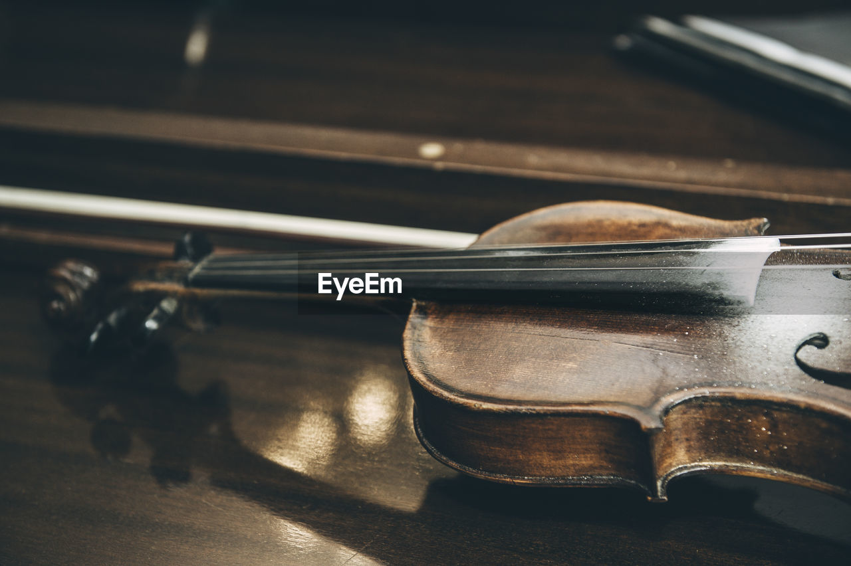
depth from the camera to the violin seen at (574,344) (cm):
32.2
